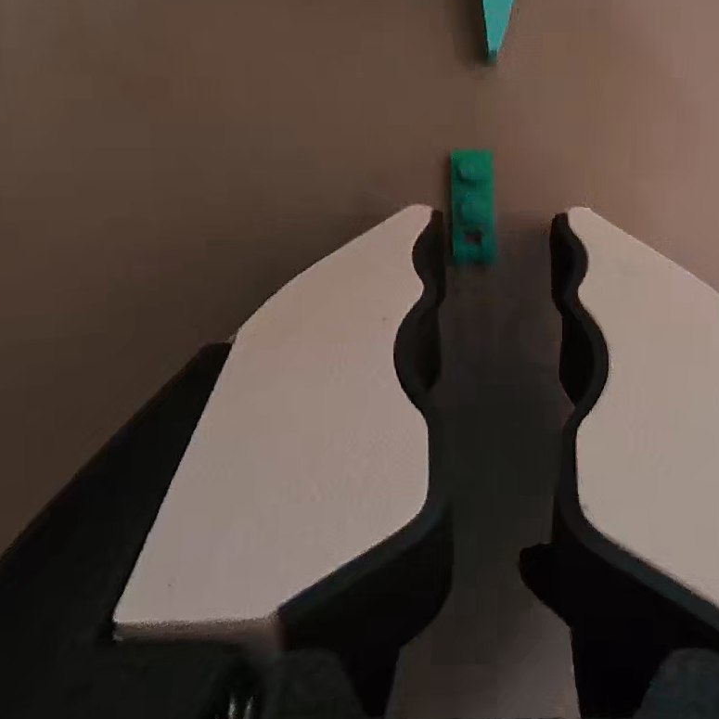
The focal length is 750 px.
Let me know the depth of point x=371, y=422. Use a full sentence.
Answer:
The camera sees point x=371, y=422 at a depth of 8.6 cm.
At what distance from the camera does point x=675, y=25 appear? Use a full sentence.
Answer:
The distance between the camera and point x=675, y=25 comes out to 13.6 cm.
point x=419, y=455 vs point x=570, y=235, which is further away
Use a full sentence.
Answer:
Checking point x=419, y=455 against point x=570, y=235, the farther from the camera turns out to be point x=570, y=235.
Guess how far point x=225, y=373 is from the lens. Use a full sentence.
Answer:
The depth of point x=225, y=373 is 9.6 cm.
